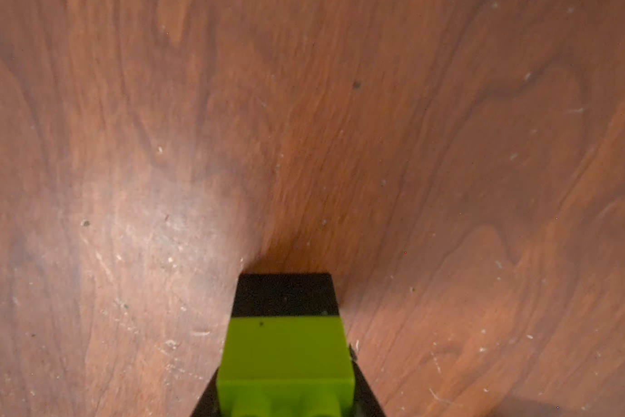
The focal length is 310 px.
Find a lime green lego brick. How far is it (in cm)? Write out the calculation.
Pixel: (285, 374)
Endpoints: (219, 399), (353, 397)
Size in pixels = sqrt((353 - 219)^2 + (399 - 397)^2) = 134 px
Actual size: about 3.0 cm
Distance = focal length * actual size / size in pixels = 310 * 3.0 / 134 = 6.9 cm
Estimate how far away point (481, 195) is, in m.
0.09
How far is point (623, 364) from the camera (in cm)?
11.5
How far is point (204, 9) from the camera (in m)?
0.07
